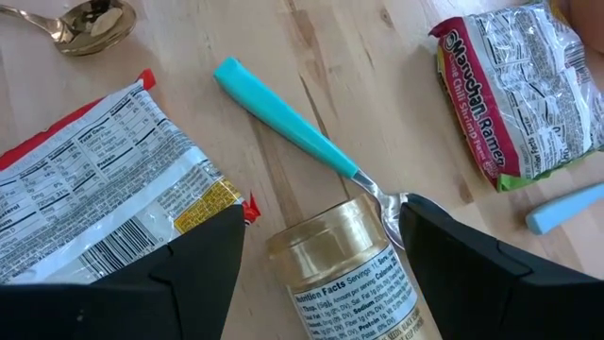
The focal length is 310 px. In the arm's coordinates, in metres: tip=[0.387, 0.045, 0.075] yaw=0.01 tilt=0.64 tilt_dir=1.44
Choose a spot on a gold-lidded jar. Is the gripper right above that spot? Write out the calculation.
Gold-lidded jar: pixel (348, 269)
Going straight down, the gripper lands at: (316, 227)
Offset right in the image ≈ 0.014 m
Offset up in the image ≈ -0.018 m
Image right, in the arm's axes = (cos(yaw), sin(yaw)) = (cos(0.01), sin(0.01)) = (1.000, 0.010)
Image up, in the arm's axes = (-sin(yaw), cos(yaw)) = (-0.010, 1.000)
Move = offset right × image right + offset up × image up = 0.014 × (1.000, 0.010) + (-0.018) × (-0.010, 1.000) = (0.014, -0.018) m
Target = tip + move = (0.387, 0.045) + (0.014, -0.018) = (0.401, 0.027) m
Length of the move = √(0.014² + (-0.018)²) = 0.023 m
Lined up (within 0.02 m)? 0.023 ≥ 0.02, so no
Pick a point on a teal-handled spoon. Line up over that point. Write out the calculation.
Teal-handled spoon: pixel (300, 127)
Going straight down, the gripper lands at: (316, 227)
Offset right in the image ≈ -0.003 m
Offset up in the image ≈ 0.065 m
Image right, in the arm's axes = (cos(yaw), sin(yaw)) = (cos(0.01), sin(0.01)) = (1.000, 0.010)
Image up, in the arm's axes = (-sin(yaw), cos(yaw)) = (-0.010, 1.000)
Move = offset right × image right + offset up × image up = -0.003 × (1.000, 0.010) + 0.065 × (-0.010, 1.000) = (-0.004, 0.065) m
Target = tip + move = (0.387, 0.045) + (-0.004, 0.065) = (0.383, 0.110) m
Length of the move = √((-0.004)² + 0.065²) = 0.065 m
Lined up already (within 0.02 m)? 0.065 ≥ 0.02, so no
